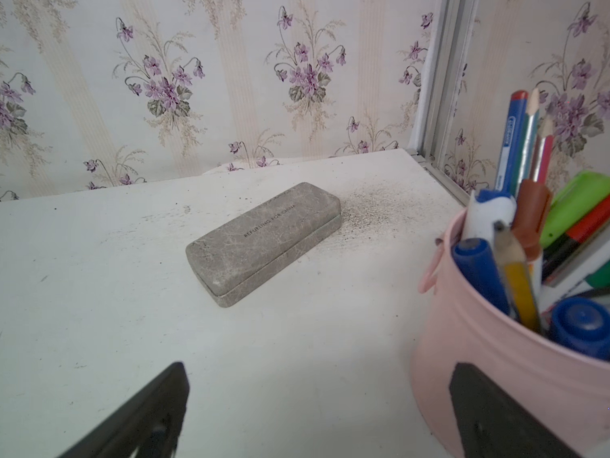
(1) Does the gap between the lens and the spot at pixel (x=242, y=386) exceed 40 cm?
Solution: no
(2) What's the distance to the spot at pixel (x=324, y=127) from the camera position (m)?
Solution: approximately 0.502 m
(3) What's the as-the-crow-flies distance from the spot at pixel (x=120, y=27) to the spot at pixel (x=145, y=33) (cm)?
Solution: approximately 3.1 cm
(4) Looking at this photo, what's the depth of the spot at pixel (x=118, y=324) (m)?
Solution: approximately 0.249 m
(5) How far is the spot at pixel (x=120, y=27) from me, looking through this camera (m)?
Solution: approximately 0.388 m
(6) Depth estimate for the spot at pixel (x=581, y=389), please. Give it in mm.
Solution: approximately 93 mm
